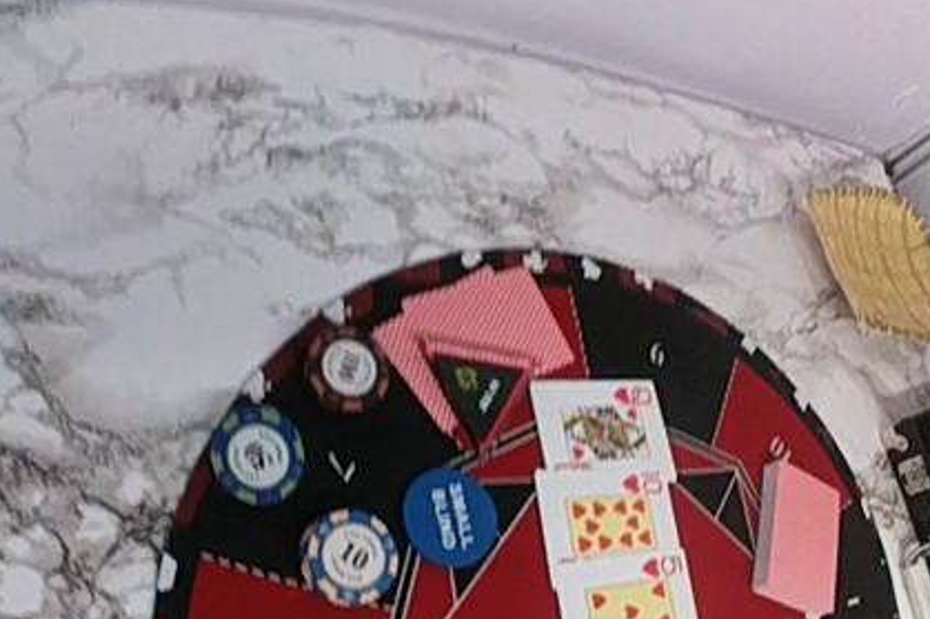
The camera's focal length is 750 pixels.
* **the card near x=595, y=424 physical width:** 0.052m
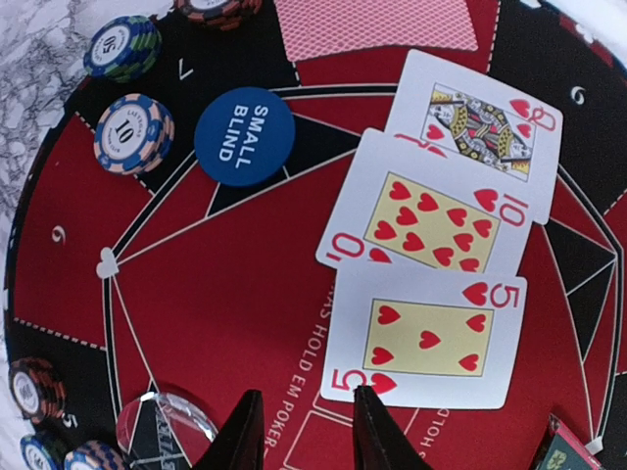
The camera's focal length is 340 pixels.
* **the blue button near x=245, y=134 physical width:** 0.047m
